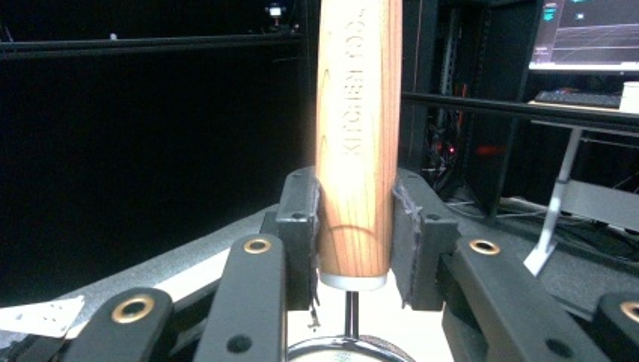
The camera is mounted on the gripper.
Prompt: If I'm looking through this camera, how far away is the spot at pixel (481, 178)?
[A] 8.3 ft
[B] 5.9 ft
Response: B

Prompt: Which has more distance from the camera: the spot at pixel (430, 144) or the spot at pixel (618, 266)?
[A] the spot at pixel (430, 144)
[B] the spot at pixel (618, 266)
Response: A

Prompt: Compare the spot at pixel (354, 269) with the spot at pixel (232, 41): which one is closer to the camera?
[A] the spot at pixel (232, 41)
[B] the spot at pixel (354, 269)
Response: B

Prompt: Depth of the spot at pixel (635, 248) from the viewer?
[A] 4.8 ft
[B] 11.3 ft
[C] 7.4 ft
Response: A

